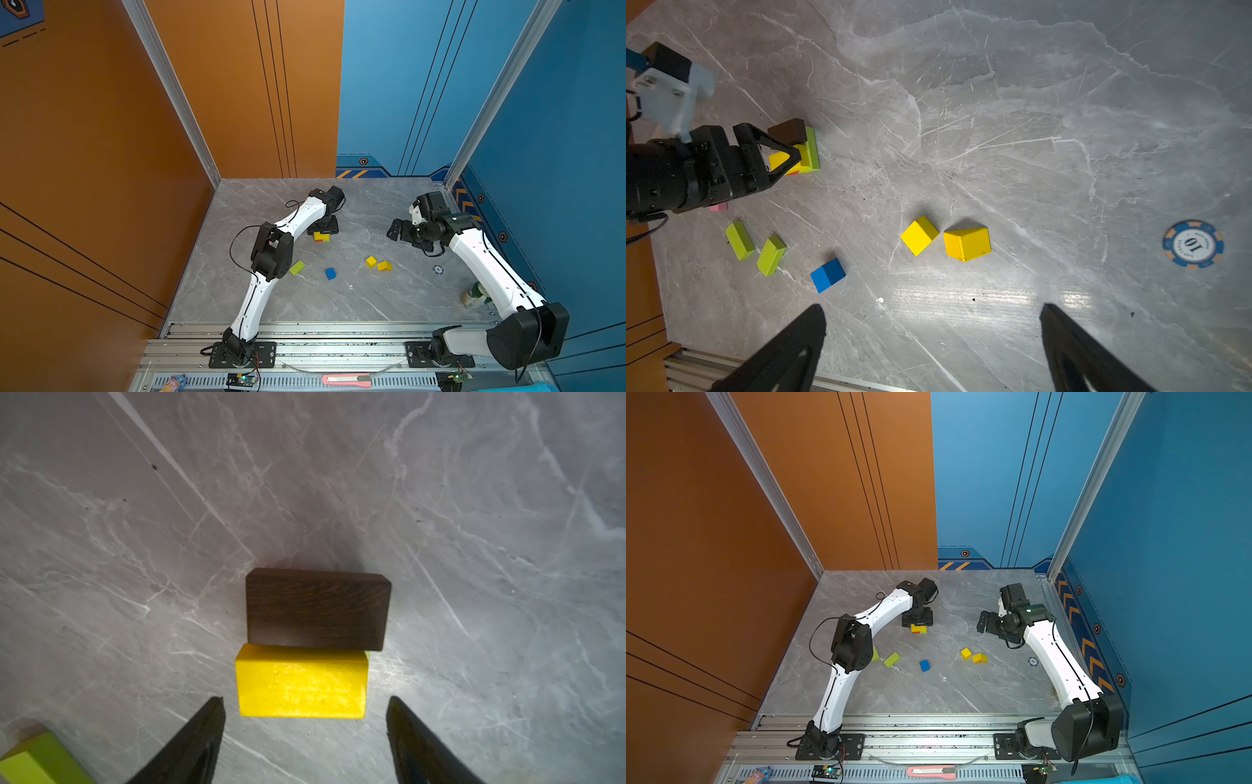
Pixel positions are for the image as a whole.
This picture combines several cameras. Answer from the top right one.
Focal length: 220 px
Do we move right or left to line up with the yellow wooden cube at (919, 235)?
left

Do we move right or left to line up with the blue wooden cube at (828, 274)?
left

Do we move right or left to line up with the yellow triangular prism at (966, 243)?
right

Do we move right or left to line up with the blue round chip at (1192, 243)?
right

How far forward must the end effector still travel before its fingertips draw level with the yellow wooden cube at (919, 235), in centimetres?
14.5cm

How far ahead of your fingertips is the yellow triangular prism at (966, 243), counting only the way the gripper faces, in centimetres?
13.1cm

